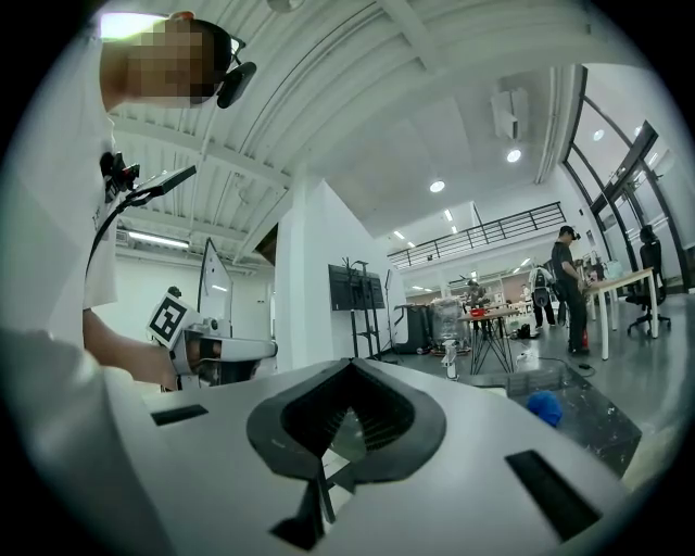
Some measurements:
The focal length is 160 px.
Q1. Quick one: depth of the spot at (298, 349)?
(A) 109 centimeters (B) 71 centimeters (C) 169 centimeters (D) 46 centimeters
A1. A

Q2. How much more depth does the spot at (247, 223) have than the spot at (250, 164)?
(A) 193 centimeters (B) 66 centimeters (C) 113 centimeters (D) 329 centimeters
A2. C

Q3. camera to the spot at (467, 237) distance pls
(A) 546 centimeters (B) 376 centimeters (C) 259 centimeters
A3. A

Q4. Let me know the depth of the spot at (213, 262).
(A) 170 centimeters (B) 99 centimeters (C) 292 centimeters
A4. B

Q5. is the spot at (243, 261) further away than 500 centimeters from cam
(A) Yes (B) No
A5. B

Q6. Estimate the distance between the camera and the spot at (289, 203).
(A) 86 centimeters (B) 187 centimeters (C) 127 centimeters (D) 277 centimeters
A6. B

